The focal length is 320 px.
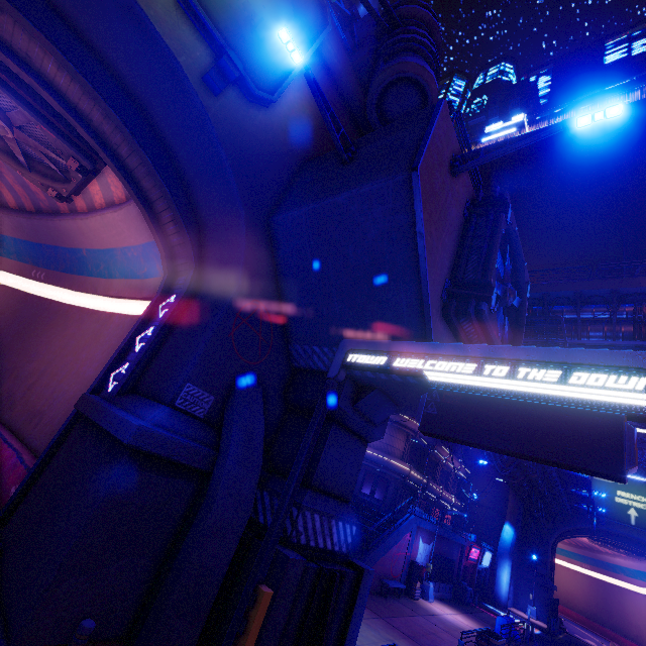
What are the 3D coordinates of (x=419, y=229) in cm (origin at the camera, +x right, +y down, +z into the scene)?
(212, -205, 709)

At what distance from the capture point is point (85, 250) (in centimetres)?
1764

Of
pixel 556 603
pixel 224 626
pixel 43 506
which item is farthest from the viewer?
pixel 556 603

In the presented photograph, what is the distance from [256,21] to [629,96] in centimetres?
11317

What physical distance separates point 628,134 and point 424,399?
249 feet

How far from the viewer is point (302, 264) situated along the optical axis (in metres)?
9.69

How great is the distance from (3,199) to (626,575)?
8730cm

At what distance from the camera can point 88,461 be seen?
765cm

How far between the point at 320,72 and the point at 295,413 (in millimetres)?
12432

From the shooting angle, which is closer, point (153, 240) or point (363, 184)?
point (363, 184)

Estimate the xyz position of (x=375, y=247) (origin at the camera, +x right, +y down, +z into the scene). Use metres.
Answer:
(1.30, -1.85, 7.95)

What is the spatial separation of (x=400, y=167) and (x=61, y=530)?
34.9 feet

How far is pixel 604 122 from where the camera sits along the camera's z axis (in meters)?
57.5

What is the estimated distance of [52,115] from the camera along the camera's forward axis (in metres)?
10.5

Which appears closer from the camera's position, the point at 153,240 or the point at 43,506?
the point at 43,506

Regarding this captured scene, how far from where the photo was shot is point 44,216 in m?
18.1

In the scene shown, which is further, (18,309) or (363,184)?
(18,309)

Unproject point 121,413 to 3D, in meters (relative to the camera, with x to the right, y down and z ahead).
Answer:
(-4.71, 2.11, 7.55)

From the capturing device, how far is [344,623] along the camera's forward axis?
8.59 meters

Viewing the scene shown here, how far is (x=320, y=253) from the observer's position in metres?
9.14

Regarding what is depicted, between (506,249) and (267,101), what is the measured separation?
8169 millimetres

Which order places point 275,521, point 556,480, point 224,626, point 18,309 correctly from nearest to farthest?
point 275,521 < point 224,626 < point 18,309 < point 556,480

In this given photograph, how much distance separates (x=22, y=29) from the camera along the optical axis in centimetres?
852
